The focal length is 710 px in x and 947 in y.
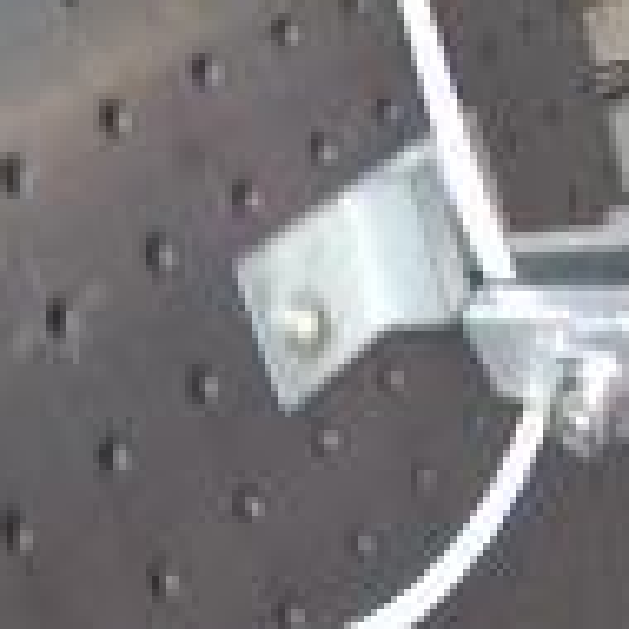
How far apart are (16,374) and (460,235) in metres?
0.110

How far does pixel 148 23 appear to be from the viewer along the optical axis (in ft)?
0.502

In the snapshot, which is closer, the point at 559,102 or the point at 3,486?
the point at 3,486

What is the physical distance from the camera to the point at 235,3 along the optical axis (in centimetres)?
16.5

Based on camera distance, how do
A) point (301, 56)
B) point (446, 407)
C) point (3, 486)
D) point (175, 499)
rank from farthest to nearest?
point (446, 407), point (301, 56), point (175, 499), point (3, 486)

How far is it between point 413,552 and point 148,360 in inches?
3.44

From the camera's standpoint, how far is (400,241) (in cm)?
16.9

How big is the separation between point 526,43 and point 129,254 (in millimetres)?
148

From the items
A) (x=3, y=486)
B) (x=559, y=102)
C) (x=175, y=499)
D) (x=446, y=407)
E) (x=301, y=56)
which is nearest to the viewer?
(x=3, y=486)

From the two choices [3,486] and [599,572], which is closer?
[3,486]

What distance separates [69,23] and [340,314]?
3.30 inches

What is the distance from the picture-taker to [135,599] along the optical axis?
14.8cm

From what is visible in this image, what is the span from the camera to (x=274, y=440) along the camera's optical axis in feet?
0.554

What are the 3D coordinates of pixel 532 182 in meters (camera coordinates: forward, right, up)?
(0.225, 0.072, 0.033)

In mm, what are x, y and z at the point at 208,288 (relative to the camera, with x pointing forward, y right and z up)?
(160, -24, 5)

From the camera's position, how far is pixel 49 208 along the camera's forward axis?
14.0cm

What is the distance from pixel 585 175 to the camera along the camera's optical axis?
0.793ft

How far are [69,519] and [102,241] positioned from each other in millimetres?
45

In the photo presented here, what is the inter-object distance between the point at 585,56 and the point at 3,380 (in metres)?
0.216

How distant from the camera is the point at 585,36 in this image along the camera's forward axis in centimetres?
24.6

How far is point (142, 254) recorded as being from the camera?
152 mm

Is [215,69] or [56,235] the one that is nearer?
[56,235]

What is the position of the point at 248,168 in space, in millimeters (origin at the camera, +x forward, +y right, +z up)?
(167, -16, 26)
